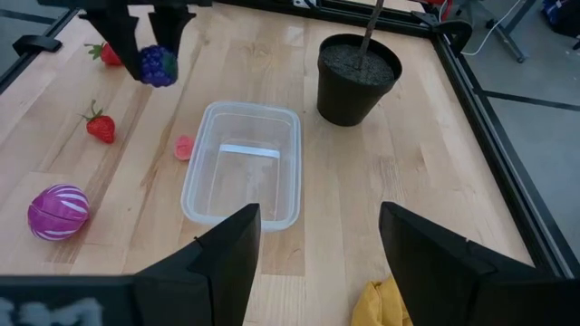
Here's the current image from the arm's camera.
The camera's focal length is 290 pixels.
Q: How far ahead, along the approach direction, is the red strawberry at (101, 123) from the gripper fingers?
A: about 26.0 centimeters
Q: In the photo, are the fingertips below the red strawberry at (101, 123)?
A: yes
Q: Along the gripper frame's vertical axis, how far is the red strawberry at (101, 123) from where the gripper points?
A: 2.4 centimeters down
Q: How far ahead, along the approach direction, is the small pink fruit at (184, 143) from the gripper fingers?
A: about 26.5 centimeters
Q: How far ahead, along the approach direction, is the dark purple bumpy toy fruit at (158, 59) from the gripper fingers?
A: about 26.5 centimeters
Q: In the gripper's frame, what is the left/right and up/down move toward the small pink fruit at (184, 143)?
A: 14.8 centimeters left; 5.2 centimeters down
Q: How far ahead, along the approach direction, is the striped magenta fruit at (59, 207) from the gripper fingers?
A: about 14.7 centimeters
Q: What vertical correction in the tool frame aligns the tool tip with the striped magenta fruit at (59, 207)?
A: 8.0 centimeters down
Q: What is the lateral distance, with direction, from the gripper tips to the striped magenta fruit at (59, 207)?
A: 23.0 centimeters left
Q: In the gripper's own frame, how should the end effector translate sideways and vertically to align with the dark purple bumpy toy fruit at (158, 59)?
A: 16.6 centimeters left; 5.1 centimeters up
